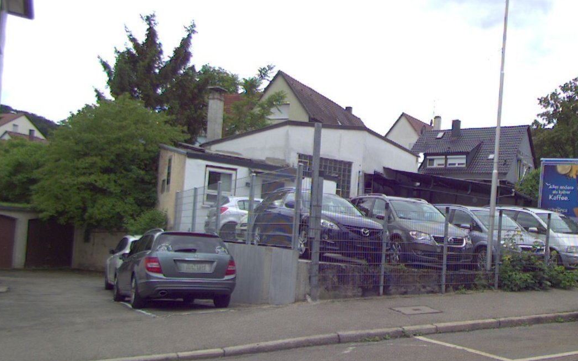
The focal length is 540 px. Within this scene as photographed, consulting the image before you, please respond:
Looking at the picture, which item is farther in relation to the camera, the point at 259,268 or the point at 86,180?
the point at 86,180

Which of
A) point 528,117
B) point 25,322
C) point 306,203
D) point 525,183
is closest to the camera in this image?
point 25,322

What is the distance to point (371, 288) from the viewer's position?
10135mm

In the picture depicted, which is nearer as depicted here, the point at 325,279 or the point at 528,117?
the point at 325,279

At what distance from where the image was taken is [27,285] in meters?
15.5

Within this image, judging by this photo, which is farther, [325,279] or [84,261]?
[84,261]

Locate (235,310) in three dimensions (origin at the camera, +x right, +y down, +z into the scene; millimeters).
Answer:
(-819, 1966, 8557)

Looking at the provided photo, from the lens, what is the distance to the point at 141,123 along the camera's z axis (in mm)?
26508

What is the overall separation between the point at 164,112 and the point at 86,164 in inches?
167

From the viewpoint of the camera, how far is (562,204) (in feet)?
84.5

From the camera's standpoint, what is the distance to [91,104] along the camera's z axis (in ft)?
81.0

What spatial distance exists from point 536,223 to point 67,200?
18325 millimetres

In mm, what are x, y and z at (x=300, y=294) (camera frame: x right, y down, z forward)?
(209, 1966, 9626)

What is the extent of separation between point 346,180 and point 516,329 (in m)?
17.1

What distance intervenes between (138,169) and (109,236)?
11.4ft

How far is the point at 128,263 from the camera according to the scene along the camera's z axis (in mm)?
9475

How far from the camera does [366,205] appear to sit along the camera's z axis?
33.5ft

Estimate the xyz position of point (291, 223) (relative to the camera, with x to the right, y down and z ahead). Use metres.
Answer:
(0.06, 0.74, 9.71)

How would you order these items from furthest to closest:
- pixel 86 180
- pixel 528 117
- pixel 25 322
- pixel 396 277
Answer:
1. pixel 528 117
2. pixel 86 180
3. pixel 396 277
4. pixel 25 322

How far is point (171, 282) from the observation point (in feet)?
31.1

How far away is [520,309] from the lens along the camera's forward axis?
9.02 metres

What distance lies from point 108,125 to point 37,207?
4.55 metres

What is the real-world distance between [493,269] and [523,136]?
35.9m
